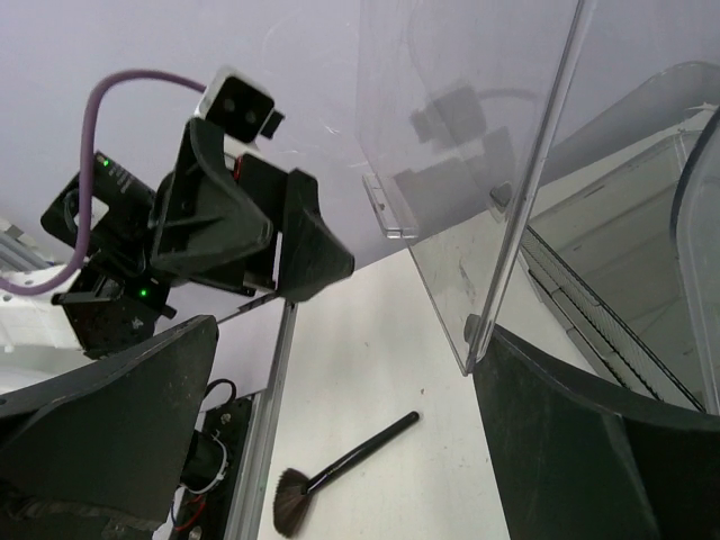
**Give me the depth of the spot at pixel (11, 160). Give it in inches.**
24.5 in

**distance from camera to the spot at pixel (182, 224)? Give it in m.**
0.255 m

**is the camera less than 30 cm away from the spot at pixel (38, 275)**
no

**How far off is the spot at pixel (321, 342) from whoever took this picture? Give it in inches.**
24.9 in

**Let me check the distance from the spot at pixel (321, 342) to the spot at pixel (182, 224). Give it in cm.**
40.0 cm

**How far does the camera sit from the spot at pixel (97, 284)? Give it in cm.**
34.3 cm

